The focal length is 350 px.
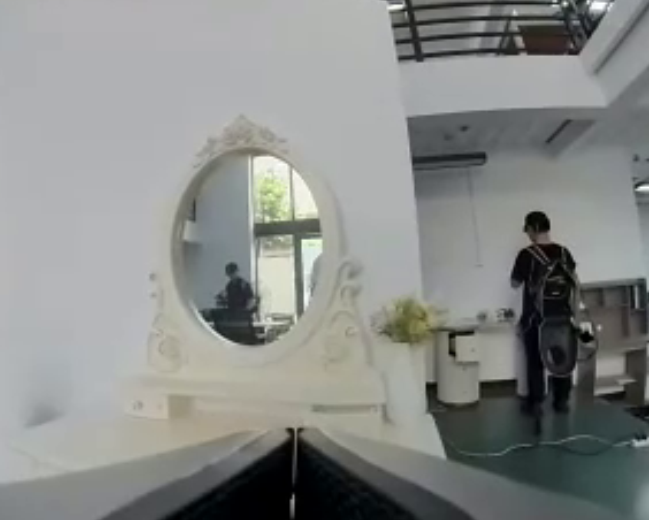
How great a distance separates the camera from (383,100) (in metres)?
1.11

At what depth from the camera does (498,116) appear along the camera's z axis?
3.01 metres

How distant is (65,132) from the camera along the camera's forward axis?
1.36m

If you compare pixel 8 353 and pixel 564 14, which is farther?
pixel 564 14

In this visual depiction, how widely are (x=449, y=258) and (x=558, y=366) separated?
67.84 inches

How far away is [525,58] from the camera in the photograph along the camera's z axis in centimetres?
279.6

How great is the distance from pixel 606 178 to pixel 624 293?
1.45 metres

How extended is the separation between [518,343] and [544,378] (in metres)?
0.64

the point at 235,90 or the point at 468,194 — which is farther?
the point at 468,194

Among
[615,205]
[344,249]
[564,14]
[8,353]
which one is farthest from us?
[615,205]

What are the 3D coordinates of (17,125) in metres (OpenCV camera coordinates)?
(-1.691, -0.759, 1.453)

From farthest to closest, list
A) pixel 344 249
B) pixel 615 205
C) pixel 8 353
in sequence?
1. pixel 615 205
2. pixel 8 353
3. pixel 344 249

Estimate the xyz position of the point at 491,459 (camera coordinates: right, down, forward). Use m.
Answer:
(1.295, 1.515, 2.340)

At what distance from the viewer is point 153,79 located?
128.4cm

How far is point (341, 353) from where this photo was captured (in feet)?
3.35

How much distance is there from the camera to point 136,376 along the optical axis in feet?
3.74

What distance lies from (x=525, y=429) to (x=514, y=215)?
8.062ft

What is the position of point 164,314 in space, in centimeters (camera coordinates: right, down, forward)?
(-56.9, 19.4, 115.9)

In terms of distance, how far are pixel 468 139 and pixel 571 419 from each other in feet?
10.16

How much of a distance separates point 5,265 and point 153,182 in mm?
1035

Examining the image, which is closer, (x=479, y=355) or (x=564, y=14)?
(x=564, y=14)

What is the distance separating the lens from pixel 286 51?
3.876ft

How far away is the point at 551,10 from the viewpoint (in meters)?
2.95
